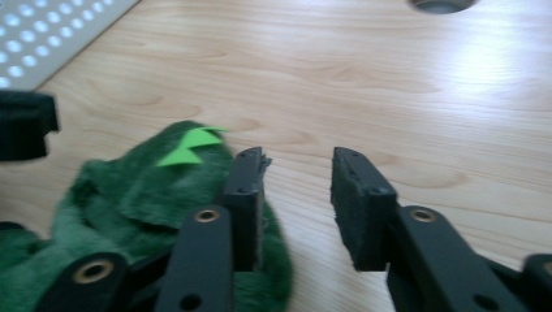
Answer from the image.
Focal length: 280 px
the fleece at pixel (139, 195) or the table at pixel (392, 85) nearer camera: fleece
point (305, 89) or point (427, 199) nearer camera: point (427, 199)
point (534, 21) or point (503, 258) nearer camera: point (503, 258)
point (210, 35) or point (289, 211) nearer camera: point (289, 211)
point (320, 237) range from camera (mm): 137
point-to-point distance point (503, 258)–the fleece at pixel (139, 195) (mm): 169
